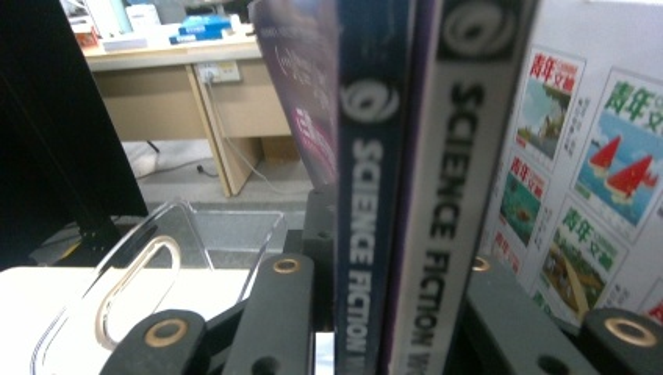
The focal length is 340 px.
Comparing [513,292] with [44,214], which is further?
[44,214]

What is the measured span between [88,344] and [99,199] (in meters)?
1.253

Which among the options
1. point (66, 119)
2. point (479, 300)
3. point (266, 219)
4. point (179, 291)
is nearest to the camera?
point (479, 300)

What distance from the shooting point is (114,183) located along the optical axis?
133.7 centimetres

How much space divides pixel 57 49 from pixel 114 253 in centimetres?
123.1

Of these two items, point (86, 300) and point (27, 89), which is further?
point (27, 89)

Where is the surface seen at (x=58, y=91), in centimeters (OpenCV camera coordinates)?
(-90.9, -32.4, 112.4)

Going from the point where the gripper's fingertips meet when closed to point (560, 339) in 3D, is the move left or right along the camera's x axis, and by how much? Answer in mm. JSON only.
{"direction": "right", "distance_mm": 27}

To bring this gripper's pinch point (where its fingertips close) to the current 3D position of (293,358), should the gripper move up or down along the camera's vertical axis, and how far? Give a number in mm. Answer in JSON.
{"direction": "down", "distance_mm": 18}

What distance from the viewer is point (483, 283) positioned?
0.216ft

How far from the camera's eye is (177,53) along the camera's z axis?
4.409ft

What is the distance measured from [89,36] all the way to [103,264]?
6.175ft

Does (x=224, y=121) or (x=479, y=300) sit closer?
(x=479, y=300)

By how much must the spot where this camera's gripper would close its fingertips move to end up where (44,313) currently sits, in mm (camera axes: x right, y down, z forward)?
(-319, 129, 253)

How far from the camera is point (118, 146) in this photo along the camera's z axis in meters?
1.264

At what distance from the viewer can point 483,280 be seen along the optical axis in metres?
0.067

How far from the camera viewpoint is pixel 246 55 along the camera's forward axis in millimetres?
1316

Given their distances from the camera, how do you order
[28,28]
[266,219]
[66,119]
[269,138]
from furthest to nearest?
[269,138] > [66,119] > [28,28] > [266,219]

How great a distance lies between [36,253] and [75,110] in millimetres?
588

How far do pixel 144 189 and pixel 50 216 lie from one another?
0.552 meters

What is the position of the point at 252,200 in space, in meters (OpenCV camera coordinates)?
(-0.384, 0.061, 1.661)

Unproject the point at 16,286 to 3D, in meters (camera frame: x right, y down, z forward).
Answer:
(-0.377, 0.118, 0.405)

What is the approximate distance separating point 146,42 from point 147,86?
0.178m

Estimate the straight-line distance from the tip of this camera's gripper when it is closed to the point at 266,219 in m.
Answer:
0.162

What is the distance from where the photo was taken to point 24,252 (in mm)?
1248

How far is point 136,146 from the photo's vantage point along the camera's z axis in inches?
93.10

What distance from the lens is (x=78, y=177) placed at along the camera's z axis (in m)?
1.280
